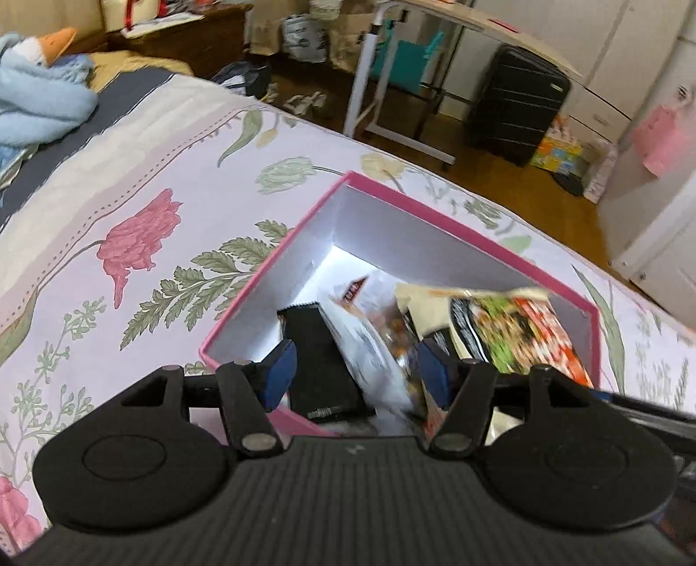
Q1. Given pixel (519,241) and pixel (604,245), return the one farther from the camera.
A1. pixel (604,245)

Q2. For this image, determine the depth of pixel (464,58). Roughly is fine. Write numbers in words.
A2. one hundred sixteen centimetres

Q3. What's the distance between pixel (464,58) and pixel (507,37)? Roughly is fine. Write numbers in words.
A3. seventy-eight centimetres

Q4. Note to self: check how much farther pixel (507,37) is from the camera than pixel (415,516). Roughly is fine. Write numbers in words.
A4. forty-nine centimetres

Q5. Range to pixel (451,380)? Roughly is fine. Write numbers in words.
A5. ten centimetres

Q6. If you stretched a string from pixel (296,106) straight to pixel (415,516), how long would it be? Roughly is fine. Write numbers in words.
A6. one hundred thirty-eight centimetres

Q7. Report the depth value at pixel (296,106). Roughly is fine. Write numbers in words.
A7. one hundred eighteen centimetres

